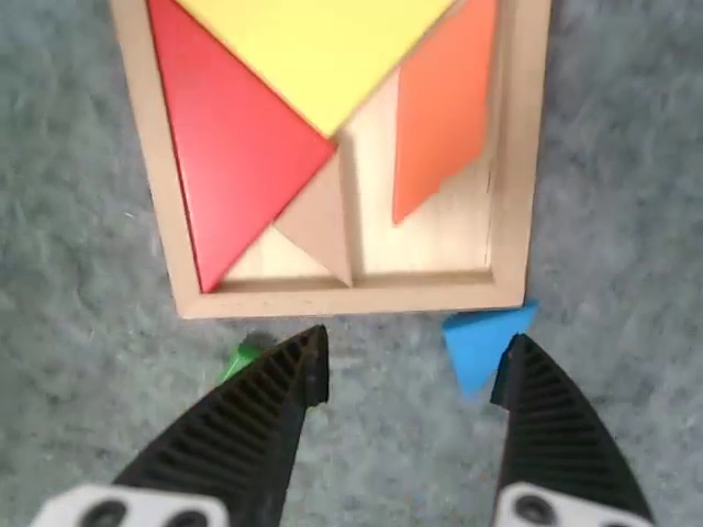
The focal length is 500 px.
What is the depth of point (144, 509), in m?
0.07
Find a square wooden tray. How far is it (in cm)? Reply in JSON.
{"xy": [457, 255], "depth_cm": 17.7}
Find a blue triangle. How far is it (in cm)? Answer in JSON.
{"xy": [477, 337], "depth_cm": 18.5}
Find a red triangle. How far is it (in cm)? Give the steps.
Pixel: (247, 153)
Opposite edges: (175, 146), (306, 122)
Apparent size = sqrt((306 - 175)**2 + (146 - 122)**2) = 133 px
True size ~ 4.2 cm
Distance = focal length * true size / apparent size = 500 * 4.2 / 133 = 15.8 cm
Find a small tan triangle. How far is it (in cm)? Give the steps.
Pixel: (313, 222)
Opposite edges: (274, 224), (344, 218)
Apparent size = sqrt((344 - 274)**2 + (224 - 218)**2) = 70 px
True size ~ 2.4 cm
Distance = focal length * true size / apparent size = 500 * 2.4 / 70 = 17.1 cm
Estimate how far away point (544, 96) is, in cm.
15.8
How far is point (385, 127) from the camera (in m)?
0.16
